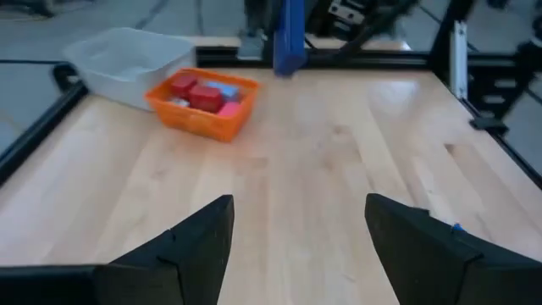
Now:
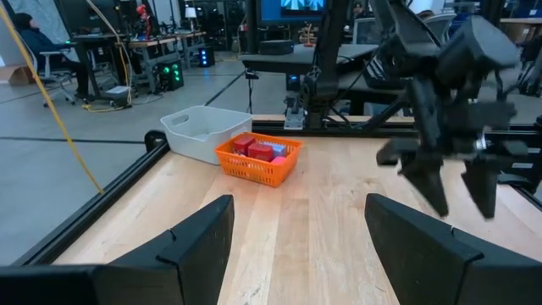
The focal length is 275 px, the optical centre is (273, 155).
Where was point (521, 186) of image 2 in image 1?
[496, 131]
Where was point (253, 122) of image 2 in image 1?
[198, 49]
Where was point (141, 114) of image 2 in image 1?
[67, 26]
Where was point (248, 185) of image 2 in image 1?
[193, 140]
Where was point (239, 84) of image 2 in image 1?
out of view
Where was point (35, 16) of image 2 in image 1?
out of view
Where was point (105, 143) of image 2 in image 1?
[27, 65]
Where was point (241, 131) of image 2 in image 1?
[180, 68]
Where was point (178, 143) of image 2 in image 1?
[97, 83]
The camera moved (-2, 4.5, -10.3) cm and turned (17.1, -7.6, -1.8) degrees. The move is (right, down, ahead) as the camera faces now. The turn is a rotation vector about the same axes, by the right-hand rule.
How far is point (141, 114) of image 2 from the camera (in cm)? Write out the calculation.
Match in image 1: (67, 26)
Lens distortion: small
With the camera's turn undone = (67, 26) rotated by (-17.1, 7.6, 1.8) degrees = (135, 118)
Shift in x = 135 - 141 = -6 px, too small to triangulate
Depth by eye: about 364.2 cm
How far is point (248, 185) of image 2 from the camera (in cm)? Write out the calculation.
Match in image 1: (193, 140)
Lens distortion: small
With the camera's turn undone = (193, 140) rotated by (-17.1, 7.6, 1.8) degrees = (229, 221)
Shift in y = 221 - 185 = 36 px
Pixels from centre = 221 - 155 = 66 px
Depth = (focal length * move down - pixels from centre * move ahead) / shift = (275 * 4.5 - 66 * (-10.3)) / 36 = (1237.5 - (-679.8)) / 36 = 1917.3 / 36 = 53.3 cm
